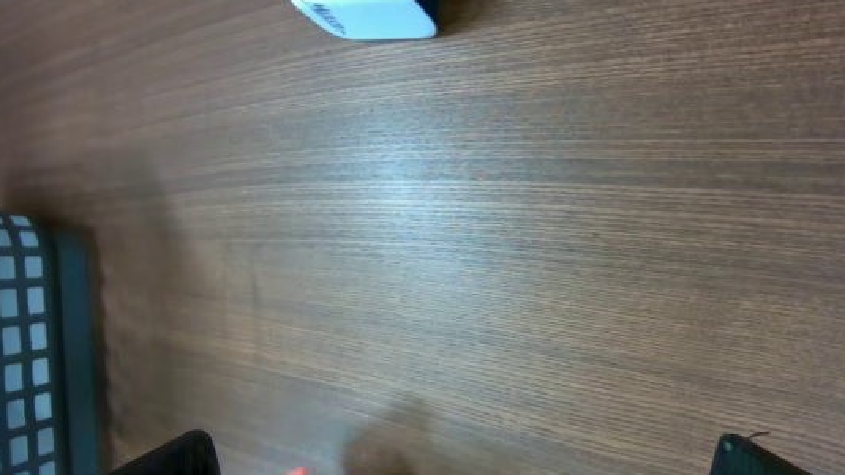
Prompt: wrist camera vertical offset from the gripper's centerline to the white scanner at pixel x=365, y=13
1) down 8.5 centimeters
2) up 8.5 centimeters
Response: 2) up 8.5 centimeters

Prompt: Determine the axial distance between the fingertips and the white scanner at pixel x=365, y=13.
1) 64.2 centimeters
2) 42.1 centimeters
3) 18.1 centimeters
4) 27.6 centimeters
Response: 4) 27.6 centimeters

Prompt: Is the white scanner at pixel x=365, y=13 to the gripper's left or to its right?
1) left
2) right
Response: 1) left

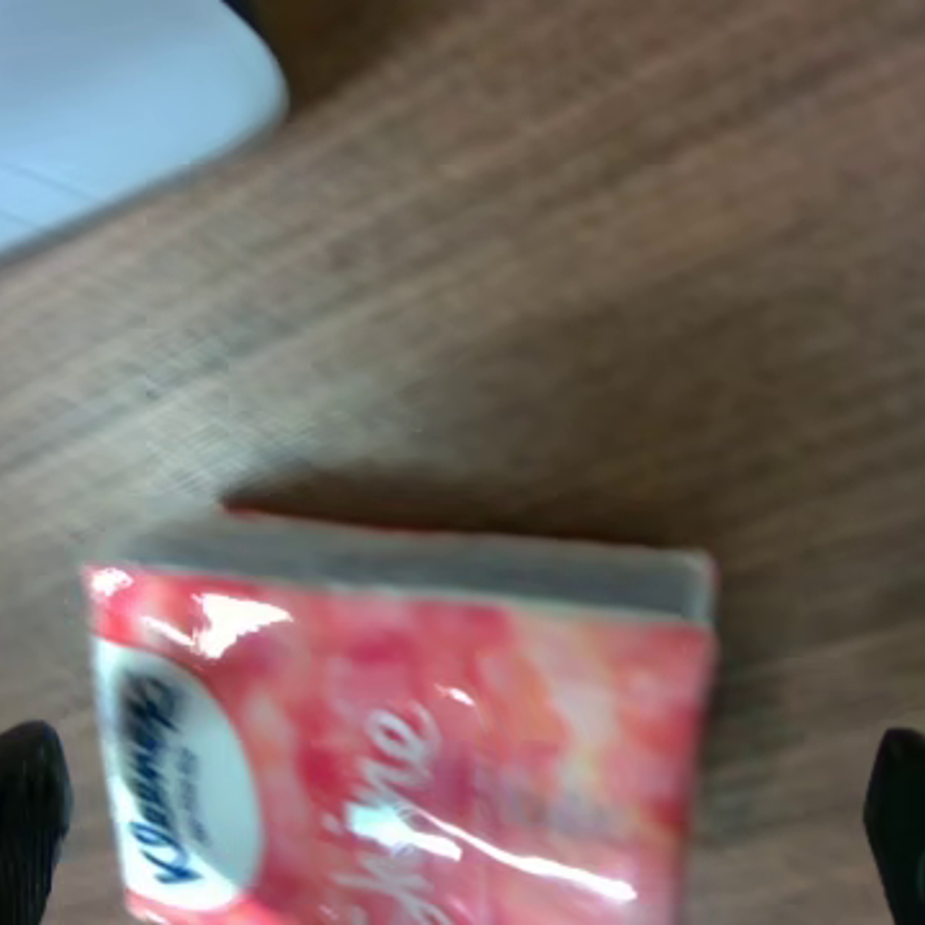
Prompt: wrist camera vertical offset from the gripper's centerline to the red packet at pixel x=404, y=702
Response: up 1.0 centimeters

